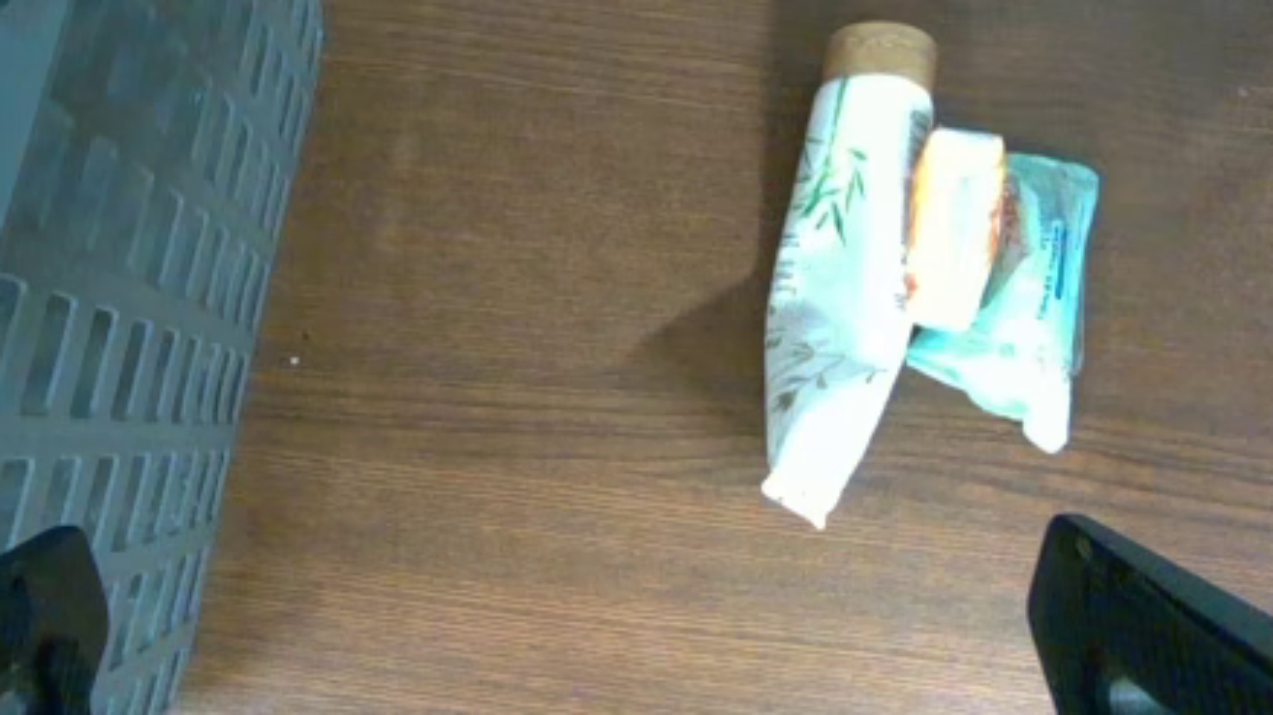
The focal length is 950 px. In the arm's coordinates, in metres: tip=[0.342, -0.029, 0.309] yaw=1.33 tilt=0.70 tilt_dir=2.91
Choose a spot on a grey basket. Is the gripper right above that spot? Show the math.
Grey basket: at (111, 33)
Going straight down, the gripper lands at: (577, 503)
Gap right in the image ≈ -0.112 m
Gap up in the image ≈ 0.112 m
Image right, in the arm's axes = (cos(yaw), sin(yaw)) = (cos(1.33), sin(1.33)) = (0.238, 0.971)
Image up, in the arm's axes = (-sin(yaw), cos(yaw)) = (-0.971, 0.238)
Move = gap right × image right + gap up × image up = -0.112 × (0.238, 0.971) + 0.112 × (-0.971, 0.238) = (-0.135, -0.082) m
Goal = tip + move = (0.342, -0.029) + (-0.135, -0.082) = (0.207, -0.111) m
Distance to move = √((-0.135)² + (-0.082)²) = 0.158 m
Lined up (within 0.02 m)? 0.158 ≥ 0.02, so no
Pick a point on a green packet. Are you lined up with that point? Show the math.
Green packet: at (1009, 358)
Going straight down, the gripper lands at: (577, 503)
Gap right in the image ≈ 0.173 m
Gap up in the image ≈ 0.059 m
Image right, in the arm's axes = (cos(yaw), sin(yaw)) = (cos(1.33), sin(1.33)) = (0.238, 0.971)
Image up, in the arm's axes = (-sin(yaw), cos(yaw)) = (-0.971, 0.238)
Move = gap right × image right + gap up × image up = 0.173 × (0.238, 0.971) + 0.059 × (-0.971, 0.238) = (-0.016, 0.182) m
Goal = tip + move = (0.342, -0.029) + (-0.016, 0.182) = (0.326, 0.153) m
Distance to move = √((-0.016)² + 0.182²) = 0.183 m
Lined up (within 0.02 m)? 0.183 ≥ 0.02, so no
